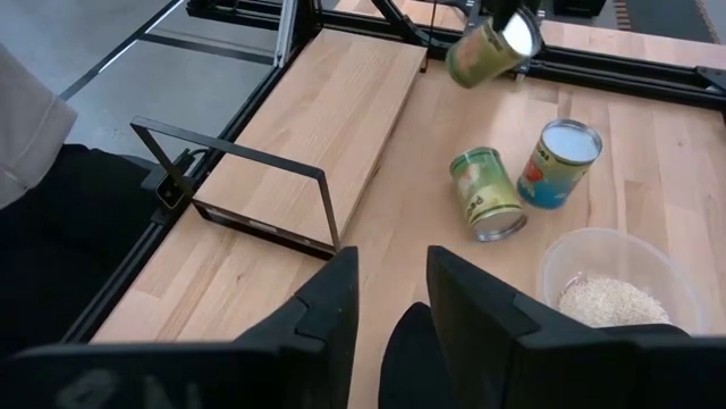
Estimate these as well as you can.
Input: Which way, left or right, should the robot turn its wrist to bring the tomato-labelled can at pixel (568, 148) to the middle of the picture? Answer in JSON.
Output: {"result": "right"}
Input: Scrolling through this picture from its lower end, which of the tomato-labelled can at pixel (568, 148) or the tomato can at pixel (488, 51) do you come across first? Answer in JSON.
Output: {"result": "the tomato-labelled can"}
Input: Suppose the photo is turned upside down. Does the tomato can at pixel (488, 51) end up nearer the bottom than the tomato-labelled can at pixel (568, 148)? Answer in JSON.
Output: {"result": "yes"}
